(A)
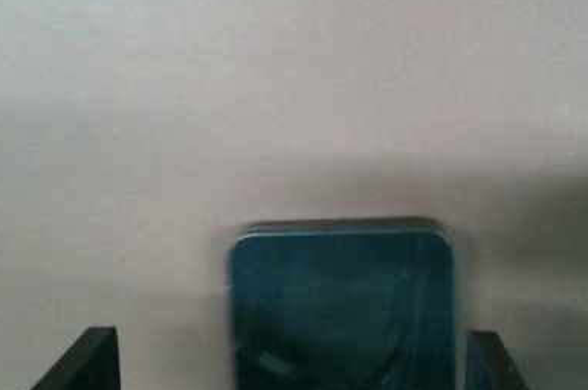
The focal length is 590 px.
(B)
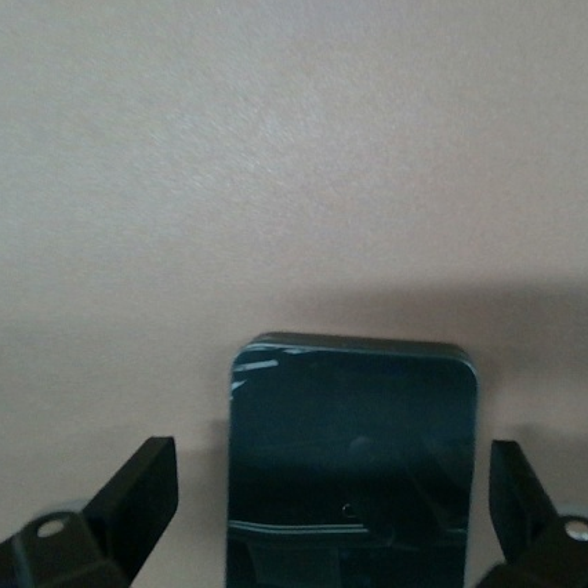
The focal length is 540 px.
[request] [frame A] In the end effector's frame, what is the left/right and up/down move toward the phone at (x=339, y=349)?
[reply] Right by 0.5 inches, down by 0.5 inches
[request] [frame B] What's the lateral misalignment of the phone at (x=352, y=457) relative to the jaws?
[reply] Right by 0.2 inches
